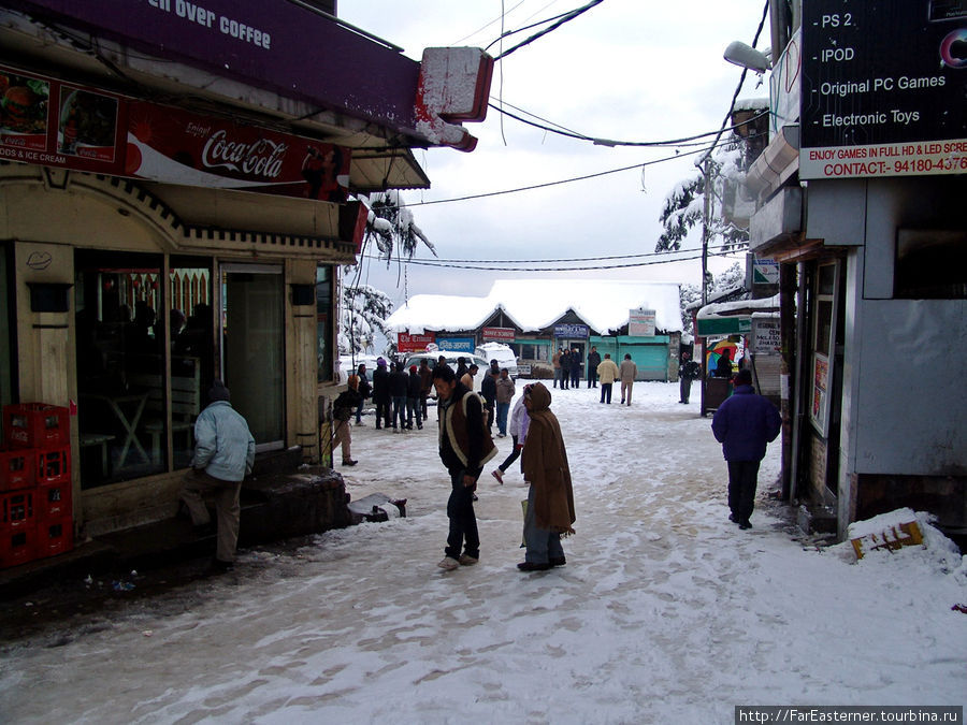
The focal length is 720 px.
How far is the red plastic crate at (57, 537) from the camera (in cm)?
553.9
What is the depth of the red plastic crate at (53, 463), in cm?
552.3
